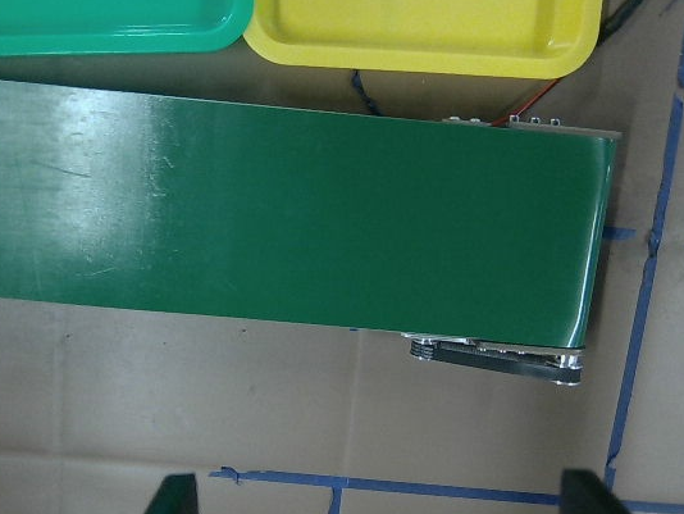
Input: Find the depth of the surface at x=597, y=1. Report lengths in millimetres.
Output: 433 mm.
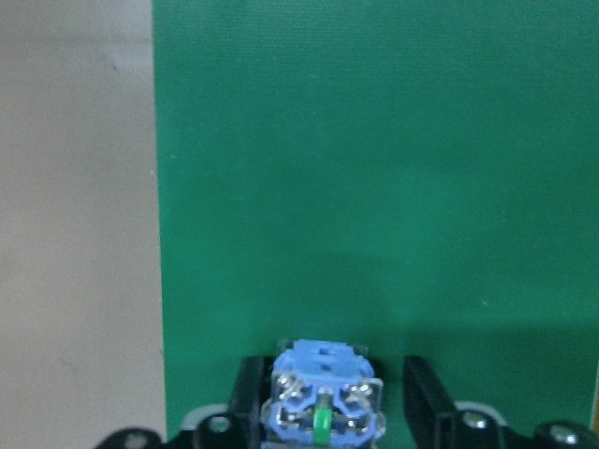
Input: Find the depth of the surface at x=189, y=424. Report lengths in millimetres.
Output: 146 mm.
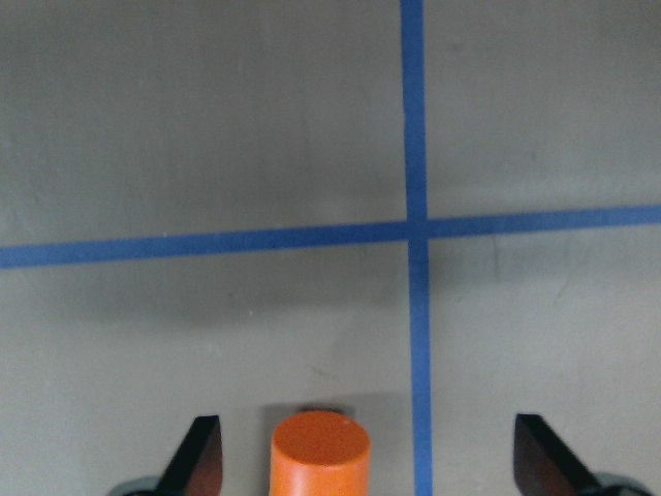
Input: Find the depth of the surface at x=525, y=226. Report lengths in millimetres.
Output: 233 mm.
